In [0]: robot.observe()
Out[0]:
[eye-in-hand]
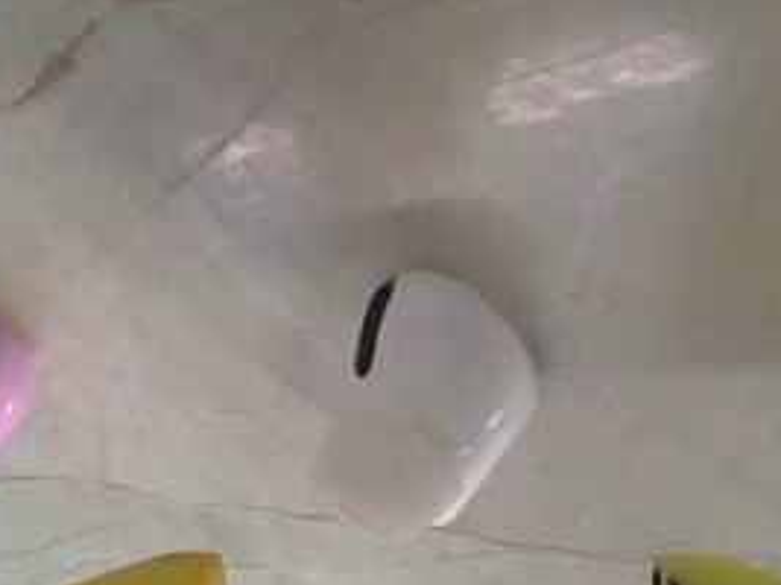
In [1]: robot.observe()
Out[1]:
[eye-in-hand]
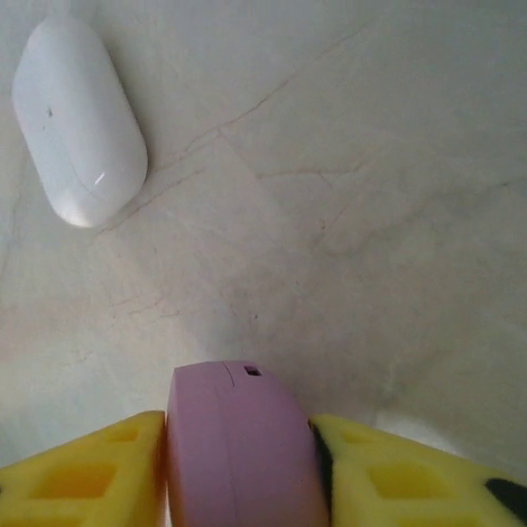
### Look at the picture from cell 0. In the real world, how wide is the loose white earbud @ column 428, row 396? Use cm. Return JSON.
{"value_cm": 1.5}

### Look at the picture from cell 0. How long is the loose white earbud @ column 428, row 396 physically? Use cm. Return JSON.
{"value_cm": 2.4}

